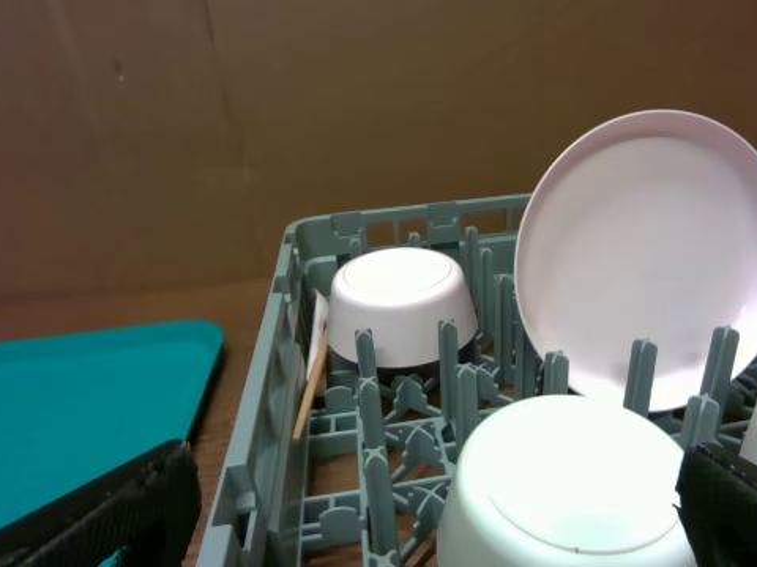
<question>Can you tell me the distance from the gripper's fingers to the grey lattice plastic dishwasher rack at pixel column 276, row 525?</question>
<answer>around 17.1 cm</answer>
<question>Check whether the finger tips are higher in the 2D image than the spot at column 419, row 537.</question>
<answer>yes</answer>
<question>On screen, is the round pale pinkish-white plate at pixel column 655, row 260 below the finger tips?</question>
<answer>no</answer>
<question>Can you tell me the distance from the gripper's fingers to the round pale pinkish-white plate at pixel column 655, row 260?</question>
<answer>around 27.5 cm</answer>
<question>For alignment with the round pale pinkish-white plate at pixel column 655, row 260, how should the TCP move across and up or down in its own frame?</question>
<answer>right: 13.7 cm; down: 5.2 cm</answer>
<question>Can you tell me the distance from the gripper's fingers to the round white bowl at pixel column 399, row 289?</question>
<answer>around 25.9 cm</answer>
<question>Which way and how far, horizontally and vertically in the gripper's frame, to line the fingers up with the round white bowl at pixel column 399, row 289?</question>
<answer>left: 2.8 cm; down: 7.9 cm</answer>
